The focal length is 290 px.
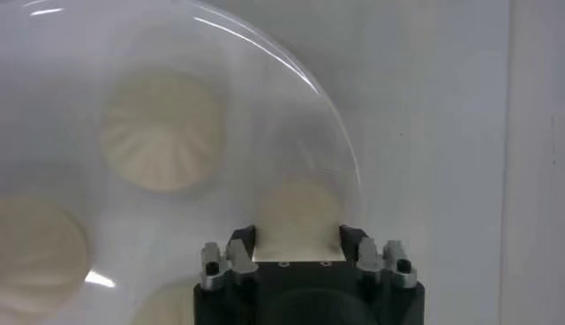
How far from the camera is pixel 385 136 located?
26.9 cm

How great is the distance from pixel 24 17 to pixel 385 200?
32.5 centimetres

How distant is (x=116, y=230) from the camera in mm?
233

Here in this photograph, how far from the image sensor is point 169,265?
0.239 meters

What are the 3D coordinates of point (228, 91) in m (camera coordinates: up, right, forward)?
(0.064, -0.047, 0.242)

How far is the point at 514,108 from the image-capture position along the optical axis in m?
0.314

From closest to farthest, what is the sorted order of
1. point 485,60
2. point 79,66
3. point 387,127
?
point 79,66 → point 387,127 → point 485,60

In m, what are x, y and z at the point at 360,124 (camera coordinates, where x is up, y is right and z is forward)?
(0.038, 0.068, 0.261)

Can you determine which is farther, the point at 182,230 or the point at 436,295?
the point at 436,295

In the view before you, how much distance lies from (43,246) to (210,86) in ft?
0.575

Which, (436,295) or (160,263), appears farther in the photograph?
(436,295)

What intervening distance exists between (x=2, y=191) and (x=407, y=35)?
360 millimetres

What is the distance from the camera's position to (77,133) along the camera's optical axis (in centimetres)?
22.5

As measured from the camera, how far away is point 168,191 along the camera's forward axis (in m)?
0.235

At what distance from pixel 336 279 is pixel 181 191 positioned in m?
0.148

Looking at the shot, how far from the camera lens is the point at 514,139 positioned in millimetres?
314

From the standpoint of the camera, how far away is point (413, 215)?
28.1cm

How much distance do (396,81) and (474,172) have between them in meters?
0.131

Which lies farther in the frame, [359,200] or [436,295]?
[436,295]

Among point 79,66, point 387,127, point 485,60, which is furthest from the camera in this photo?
point 485,60

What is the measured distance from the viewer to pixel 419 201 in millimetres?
283

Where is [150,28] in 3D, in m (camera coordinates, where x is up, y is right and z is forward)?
(0.111, -0.107, 0.230)

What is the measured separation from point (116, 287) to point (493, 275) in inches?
14.80
